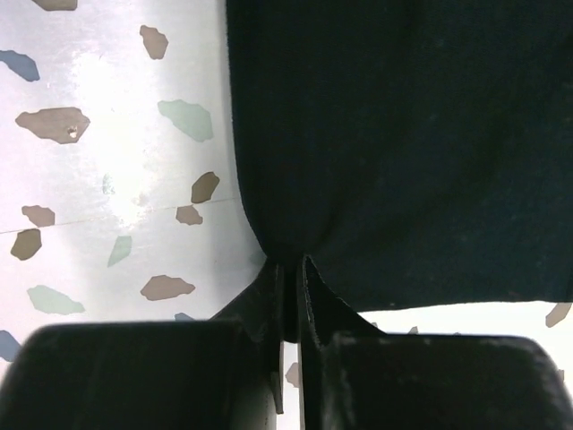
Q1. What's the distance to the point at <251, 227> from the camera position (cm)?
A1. 14.4cm

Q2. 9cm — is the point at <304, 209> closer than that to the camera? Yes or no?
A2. no

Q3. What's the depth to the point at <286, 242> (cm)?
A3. 14.6cm

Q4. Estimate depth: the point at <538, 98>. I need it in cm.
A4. 14.9cm

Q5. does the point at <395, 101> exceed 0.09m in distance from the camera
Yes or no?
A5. yes

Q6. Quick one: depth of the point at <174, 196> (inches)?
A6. 5.2in

